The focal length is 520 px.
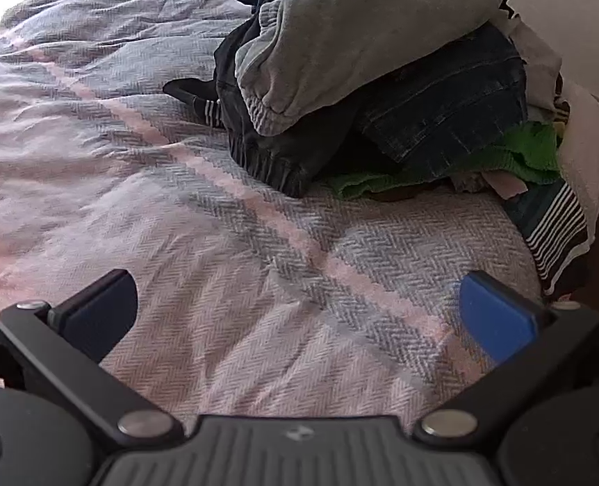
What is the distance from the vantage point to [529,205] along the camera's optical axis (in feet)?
1.888

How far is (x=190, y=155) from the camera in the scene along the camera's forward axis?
67.6 cm

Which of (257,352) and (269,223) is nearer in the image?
(257,352)

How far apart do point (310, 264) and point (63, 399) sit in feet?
1.666

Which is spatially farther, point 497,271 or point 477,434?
point 497,271

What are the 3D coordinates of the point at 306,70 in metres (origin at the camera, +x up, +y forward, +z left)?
(0.167, 0.487, -0.006)

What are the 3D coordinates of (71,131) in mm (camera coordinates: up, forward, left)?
(153, 695, 332)

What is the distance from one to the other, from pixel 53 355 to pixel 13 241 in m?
0.603

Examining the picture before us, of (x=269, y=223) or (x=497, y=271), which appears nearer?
(x=497, y=271)

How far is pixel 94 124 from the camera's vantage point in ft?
2.304

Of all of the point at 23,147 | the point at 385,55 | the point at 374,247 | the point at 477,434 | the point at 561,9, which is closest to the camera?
the point at 477,434

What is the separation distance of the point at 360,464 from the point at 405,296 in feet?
1.597

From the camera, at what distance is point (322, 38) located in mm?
474

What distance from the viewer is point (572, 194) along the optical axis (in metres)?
0.610

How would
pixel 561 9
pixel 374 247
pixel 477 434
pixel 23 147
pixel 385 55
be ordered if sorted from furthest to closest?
pixel 561 9, pixel 23 147, pixel 374 247, pixel 385 55, pixel 477 434

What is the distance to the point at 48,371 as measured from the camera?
0.254ft

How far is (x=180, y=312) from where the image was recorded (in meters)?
0.536

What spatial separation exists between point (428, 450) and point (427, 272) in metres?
0.497

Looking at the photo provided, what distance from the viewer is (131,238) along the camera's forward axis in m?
0.580

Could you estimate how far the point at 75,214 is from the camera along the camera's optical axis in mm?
614

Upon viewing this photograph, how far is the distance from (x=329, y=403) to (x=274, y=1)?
0.459 m

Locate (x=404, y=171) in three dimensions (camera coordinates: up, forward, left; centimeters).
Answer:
(8.2, 60.2, -12.4)
